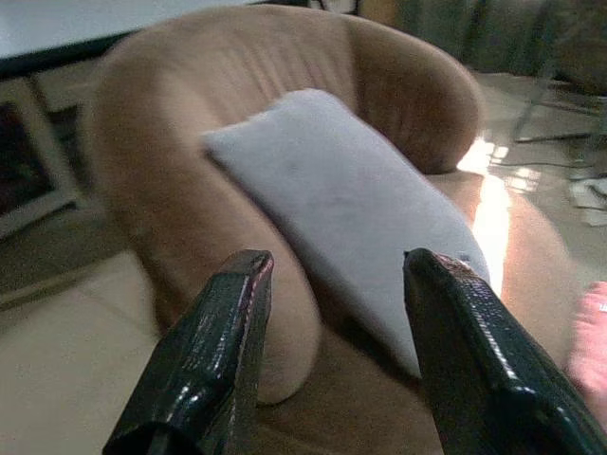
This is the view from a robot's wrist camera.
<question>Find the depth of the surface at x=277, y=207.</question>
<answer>About 439 millimetres.</answer>
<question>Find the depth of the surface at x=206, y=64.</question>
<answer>About 575 millimetres.</answer>
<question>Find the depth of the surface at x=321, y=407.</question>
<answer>About 479 millimetres.</answer>
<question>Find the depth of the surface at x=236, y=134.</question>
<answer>About 437 millimetres.</answer>
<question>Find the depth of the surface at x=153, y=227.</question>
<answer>About 380 millimetres.</answer>
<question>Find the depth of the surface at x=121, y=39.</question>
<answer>About 584 millimetres.</answer>
